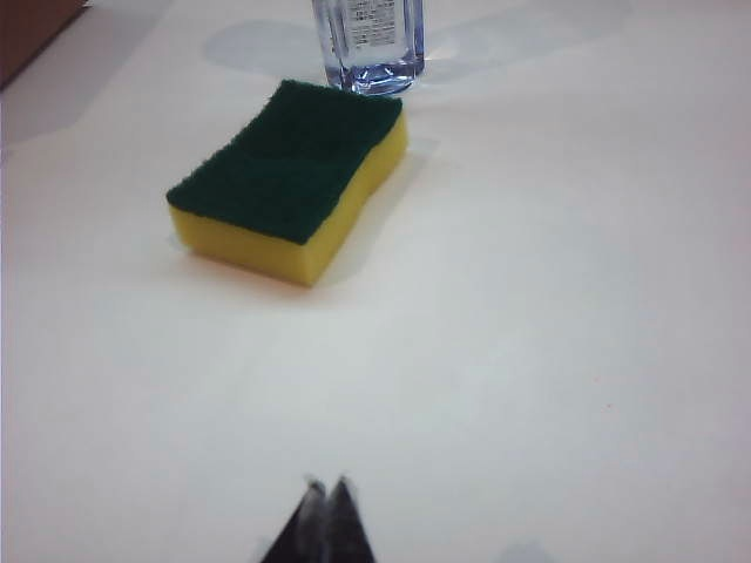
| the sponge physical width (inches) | 2.8 |
